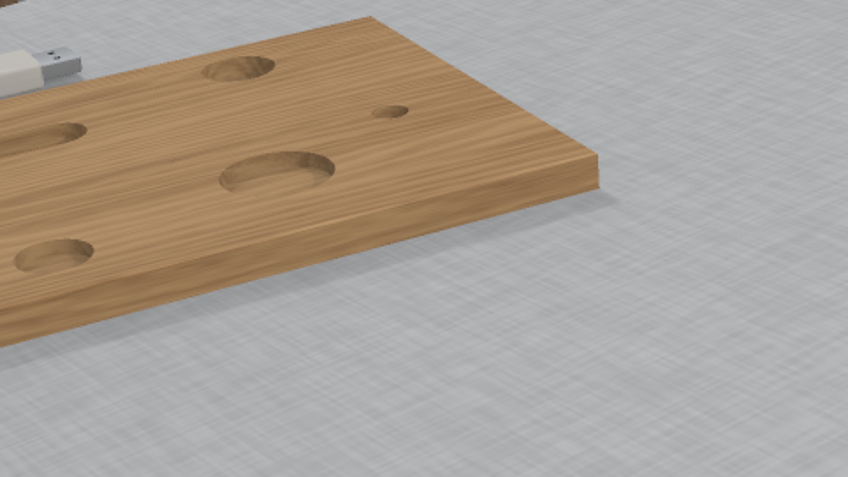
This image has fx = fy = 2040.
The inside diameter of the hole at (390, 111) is 0.4 inches.
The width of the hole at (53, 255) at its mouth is 0.7 inches.
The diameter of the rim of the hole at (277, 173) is 1.1 inches.
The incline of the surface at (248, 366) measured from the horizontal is 0 degrees.
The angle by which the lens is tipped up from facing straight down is 66 degrees.
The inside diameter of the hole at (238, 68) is 0.8 inches.
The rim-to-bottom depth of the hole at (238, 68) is 0.2 inches.
